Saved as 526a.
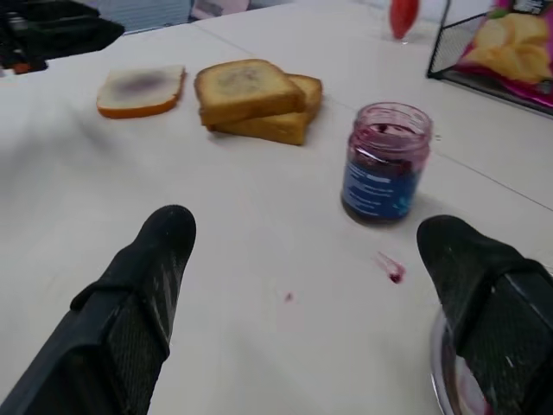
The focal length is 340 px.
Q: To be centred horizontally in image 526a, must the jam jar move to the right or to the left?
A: left
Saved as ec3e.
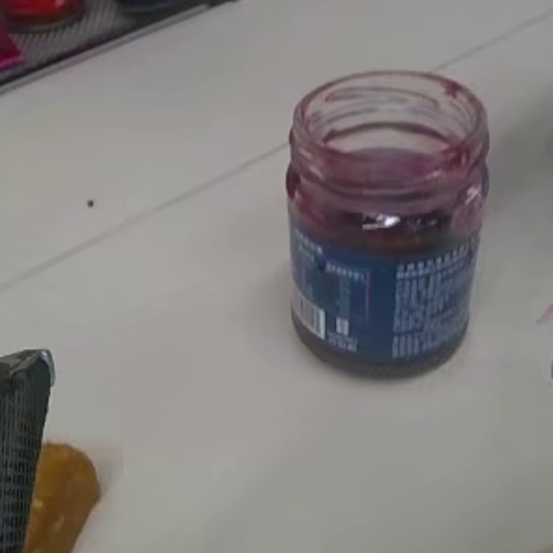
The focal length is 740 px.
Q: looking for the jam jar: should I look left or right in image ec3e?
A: right
